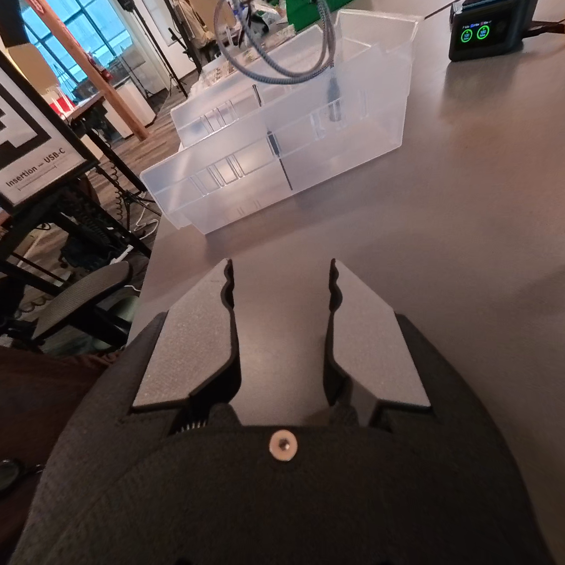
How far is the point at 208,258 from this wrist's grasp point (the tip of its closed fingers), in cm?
16.6

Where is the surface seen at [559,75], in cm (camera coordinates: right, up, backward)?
(28.1, 21.1, -24.1)

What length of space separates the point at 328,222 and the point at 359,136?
9.8 centimetres

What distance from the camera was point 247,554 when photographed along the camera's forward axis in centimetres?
3.7

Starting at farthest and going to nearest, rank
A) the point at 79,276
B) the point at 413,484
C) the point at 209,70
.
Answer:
1. the point at 79,276
2. the point at 209,70
3. the point at 413,484

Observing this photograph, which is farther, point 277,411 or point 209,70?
point 209,70

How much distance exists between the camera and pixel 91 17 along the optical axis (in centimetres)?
452.0

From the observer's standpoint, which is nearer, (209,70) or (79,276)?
(209,70)

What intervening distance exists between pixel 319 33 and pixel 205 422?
46.9 cm

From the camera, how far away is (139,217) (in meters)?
2.47

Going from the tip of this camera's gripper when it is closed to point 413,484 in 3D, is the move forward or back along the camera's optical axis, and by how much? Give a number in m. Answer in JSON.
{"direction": "back", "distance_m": 0.108}

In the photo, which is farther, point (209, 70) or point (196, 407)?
point (209, 70)

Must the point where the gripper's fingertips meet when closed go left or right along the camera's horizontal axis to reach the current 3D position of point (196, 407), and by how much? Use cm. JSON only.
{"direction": "left", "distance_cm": 2.2}

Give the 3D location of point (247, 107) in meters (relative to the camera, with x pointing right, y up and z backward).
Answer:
(-0.055, 0.279, -0.377)

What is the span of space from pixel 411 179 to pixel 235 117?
0.30m

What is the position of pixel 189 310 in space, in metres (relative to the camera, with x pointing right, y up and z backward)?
(-0.036, -0.011, -0.092)

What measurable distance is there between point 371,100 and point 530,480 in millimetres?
288

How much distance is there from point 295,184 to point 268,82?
0.10m

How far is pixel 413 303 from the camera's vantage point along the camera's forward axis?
0.17m

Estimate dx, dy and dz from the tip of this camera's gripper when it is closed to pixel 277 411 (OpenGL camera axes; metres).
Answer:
(-0.003, -0.102, -0.009)

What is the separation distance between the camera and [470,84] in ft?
0.95

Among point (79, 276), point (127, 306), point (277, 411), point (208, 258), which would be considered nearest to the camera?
point (277, 411)

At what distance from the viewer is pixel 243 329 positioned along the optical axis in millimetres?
211

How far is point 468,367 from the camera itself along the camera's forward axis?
0.14 metres

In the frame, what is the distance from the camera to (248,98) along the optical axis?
1.210 feet

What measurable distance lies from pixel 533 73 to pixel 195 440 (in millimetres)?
441

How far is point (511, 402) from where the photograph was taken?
0.397ft
